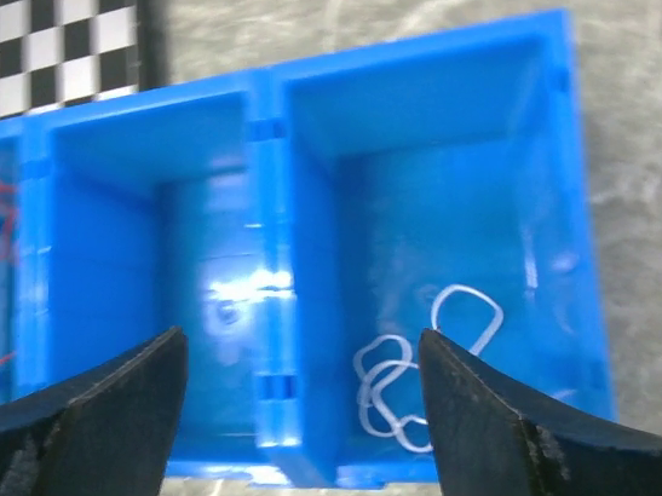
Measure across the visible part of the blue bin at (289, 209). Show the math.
Physical size ≈ 23.4 cm
Opposite edges: (221, 77), (301, 485)
Size in the image = sqrt((301 - 221)^2 + (485 - 77)^2) = 416 px
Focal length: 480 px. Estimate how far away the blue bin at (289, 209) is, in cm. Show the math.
Distance from the camera = focal length * physical size / size in the image = 480 * 23.4 / 416 = 27.0 cm
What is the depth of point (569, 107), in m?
0.22
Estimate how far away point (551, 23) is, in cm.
22.2
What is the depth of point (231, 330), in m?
0.36
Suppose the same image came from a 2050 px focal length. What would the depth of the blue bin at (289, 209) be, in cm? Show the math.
Distance from the camera = focal length * physical size / size in the image = 2050 * 23.4 / 416 = 115.3 cm
